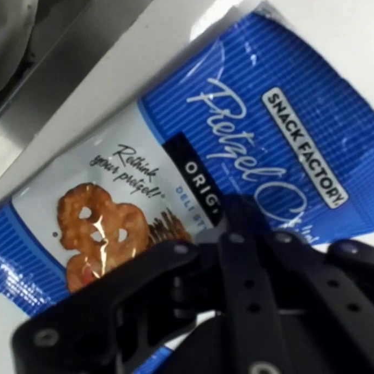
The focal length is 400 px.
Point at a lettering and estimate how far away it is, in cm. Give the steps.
Position in the image: (304, 148)
Opposite edges: (267, 91), (340, 205)
Size in the image = √((340 - 267)² + (205 - 91)²) = 135 px
Real size ≈ 5.6 cm
Depth = focal length × real size / size in the image = 400 × 5.6 / 135 = 16.6 cm
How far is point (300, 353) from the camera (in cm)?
8.3
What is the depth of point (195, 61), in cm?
16.0
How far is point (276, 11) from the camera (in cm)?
16.9
